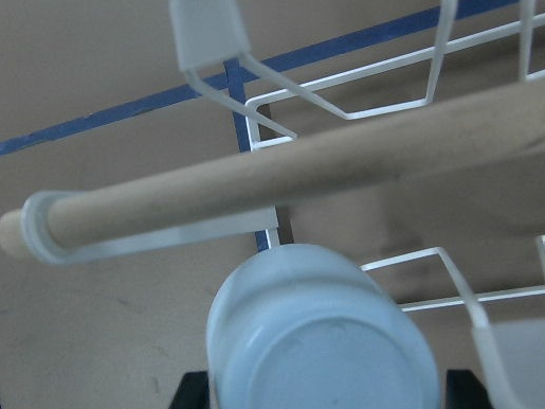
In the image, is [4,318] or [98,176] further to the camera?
[4,318]

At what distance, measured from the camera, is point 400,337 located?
0.123m

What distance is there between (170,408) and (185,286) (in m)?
0.189

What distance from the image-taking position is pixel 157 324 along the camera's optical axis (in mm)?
323

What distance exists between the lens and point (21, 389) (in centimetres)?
36.6

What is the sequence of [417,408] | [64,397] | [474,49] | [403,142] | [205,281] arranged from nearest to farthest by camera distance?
1. [403,142]
2. [417,408]
3. [474,49]
4. [205,281]
5. [64,397]

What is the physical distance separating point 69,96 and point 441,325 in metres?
0.284

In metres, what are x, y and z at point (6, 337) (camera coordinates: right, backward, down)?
(-0.198, -0.371, 0.099)

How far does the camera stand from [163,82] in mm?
320

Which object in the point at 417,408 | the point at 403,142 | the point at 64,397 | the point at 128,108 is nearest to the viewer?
the point at 403,142

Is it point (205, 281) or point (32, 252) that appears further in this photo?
point (205, 281)

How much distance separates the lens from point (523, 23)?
0.243m

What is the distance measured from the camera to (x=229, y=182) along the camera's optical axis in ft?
0.352

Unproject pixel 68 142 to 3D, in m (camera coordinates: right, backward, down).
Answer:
(-0.142, -0.348, -0.043)

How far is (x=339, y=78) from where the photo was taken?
0.278 m

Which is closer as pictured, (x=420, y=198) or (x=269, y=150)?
(x=269, y=150)

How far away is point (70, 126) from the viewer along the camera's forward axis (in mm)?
348

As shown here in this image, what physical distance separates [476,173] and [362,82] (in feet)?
0.259

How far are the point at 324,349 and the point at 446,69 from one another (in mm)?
190

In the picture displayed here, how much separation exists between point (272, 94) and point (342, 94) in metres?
0.042

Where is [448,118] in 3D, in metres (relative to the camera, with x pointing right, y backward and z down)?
(0.033, -0.091, -0.016)

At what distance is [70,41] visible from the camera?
347 mm
